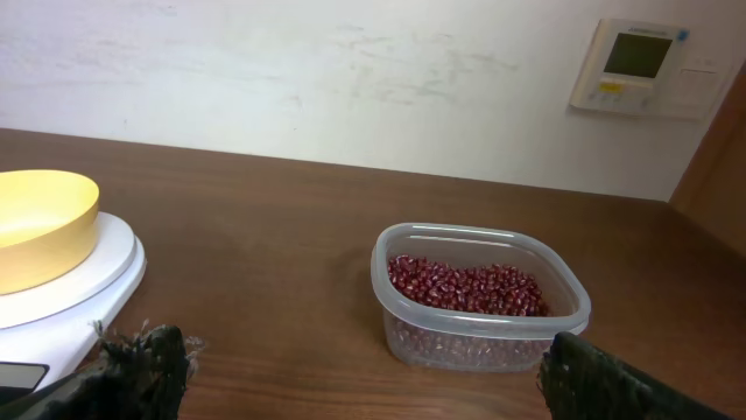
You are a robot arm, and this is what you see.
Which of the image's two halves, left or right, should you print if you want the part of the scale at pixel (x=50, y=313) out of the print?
right
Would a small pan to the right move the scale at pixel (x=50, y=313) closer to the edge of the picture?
yes
